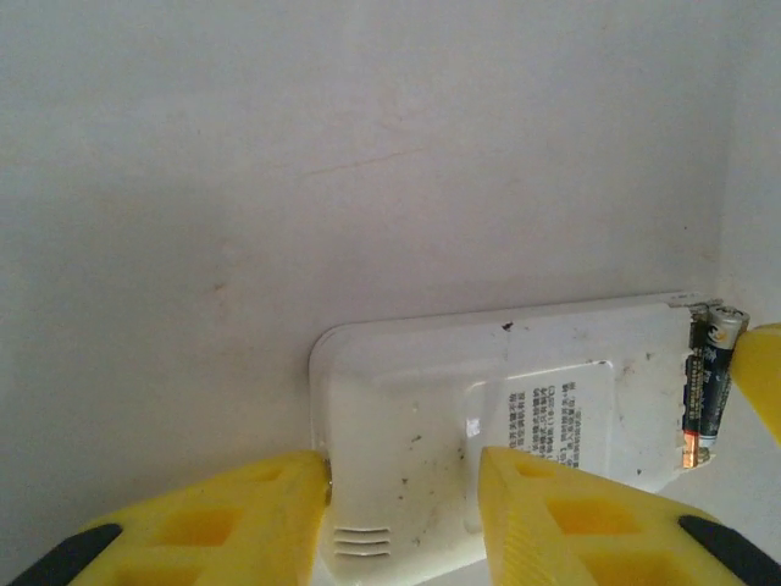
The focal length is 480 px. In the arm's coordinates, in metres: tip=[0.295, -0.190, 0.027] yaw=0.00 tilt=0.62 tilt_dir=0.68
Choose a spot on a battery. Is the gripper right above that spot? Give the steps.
Battery: pixel (727, 322)
Going straight down, the gripper lands at: (399, 470)
Gap right in the picture ≈ 0.097 m
Gap up in the picture ≈ 0.023 m
Picture right, in the arm's axes = (cos(yaw), sin(yaw)) = (cos(0.00), sin(0.00)) = (1.000, 0.000)
Picture up, in the arm's axes = (-sin(yaw), cos(yaw)) = (0.000, 1.000)
Move = gap right · picture right + gap up · picture up = 0.097 · (1.000, 0.000) + 0.023 · (0.000, 1.000) = (0.097, 0.023) m
Goal = tip + move = (0.295, -0.190) + (0.097, 0.023) = (0.392, -0.167) m
Distance to move = √(0.097² + 0.023²) = 0.100 m
Lined up (within 0.02 m)? 0.100 ≥ 0.02, so no
